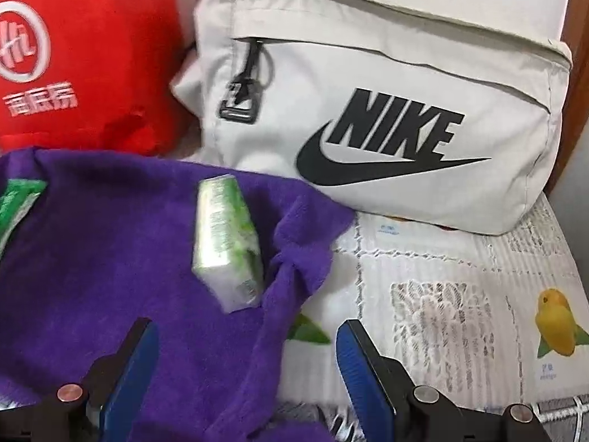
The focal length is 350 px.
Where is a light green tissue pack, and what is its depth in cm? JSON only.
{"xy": [227, 242], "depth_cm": 19.0}
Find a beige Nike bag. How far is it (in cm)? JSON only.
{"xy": [382, 101], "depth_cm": 20.7}
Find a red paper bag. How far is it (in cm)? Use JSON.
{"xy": [61, 22], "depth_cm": 20.8}
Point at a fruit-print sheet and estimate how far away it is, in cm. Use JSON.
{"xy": [466, 304], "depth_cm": 21.2}
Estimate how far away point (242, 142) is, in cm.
25.4
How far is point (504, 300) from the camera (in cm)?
21.0
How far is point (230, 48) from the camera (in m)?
0.239
